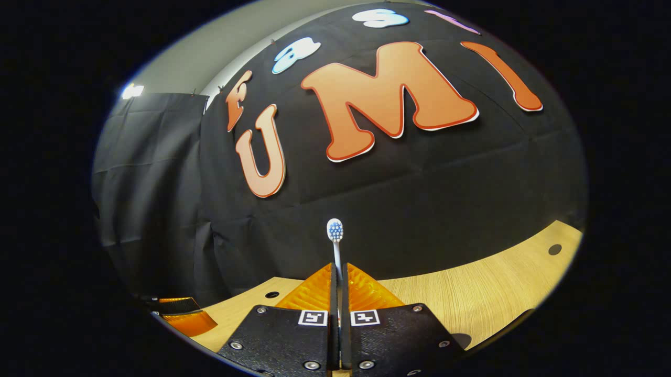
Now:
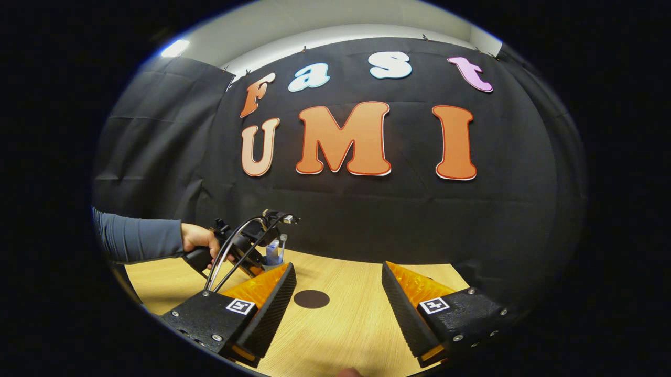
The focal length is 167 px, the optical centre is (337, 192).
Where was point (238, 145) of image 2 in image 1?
[237, 165]
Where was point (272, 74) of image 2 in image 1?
[248, 72]
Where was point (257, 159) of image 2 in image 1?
[264, 171]
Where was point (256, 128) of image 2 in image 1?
[249, 132]
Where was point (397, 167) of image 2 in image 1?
[481, 106]
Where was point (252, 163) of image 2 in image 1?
[260, 179]
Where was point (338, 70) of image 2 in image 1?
[327, 35]
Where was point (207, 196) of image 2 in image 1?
[223, 241]
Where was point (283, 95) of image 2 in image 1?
[269, 81]
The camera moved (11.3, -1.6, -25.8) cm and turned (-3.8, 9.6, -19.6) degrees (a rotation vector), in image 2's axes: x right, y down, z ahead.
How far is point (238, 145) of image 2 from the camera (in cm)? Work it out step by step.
Same point in image 1: (237, 165)
Lens distortion: too large to triangulate
Depth ≈ 74.1 cm
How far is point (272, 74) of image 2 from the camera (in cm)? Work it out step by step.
Same point in image 1: (248, 72)
Lens distortion: too large to triangulate
Depth ≈ 63.1 cm
